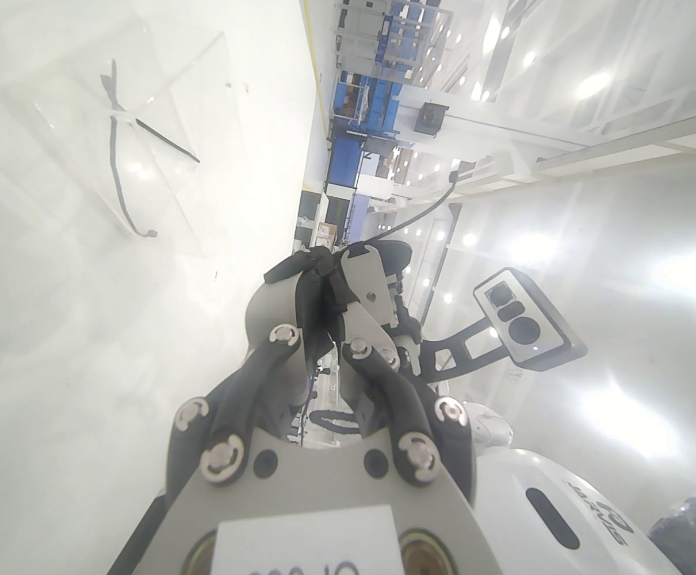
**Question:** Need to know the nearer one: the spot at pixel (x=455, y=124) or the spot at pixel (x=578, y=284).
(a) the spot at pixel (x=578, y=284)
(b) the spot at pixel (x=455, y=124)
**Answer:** (a) the spot at pixel (x=578, y=284)

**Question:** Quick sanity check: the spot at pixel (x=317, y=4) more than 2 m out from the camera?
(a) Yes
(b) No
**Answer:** (a) Yes

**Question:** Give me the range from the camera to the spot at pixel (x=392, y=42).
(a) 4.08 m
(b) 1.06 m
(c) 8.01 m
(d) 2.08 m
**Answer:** (a) 4.08 m

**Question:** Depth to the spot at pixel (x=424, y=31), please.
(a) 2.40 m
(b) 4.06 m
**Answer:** (b) 4.06 m

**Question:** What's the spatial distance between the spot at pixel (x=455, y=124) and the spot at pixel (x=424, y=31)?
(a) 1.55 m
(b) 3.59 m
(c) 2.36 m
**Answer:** (a) 1.55 m

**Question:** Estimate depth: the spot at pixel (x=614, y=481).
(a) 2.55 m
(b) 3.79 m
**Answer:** (b) 3.79 m

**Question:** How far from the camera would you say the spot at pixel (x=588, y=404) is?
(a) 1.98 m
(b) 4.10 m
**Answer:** (b) 4.10 m

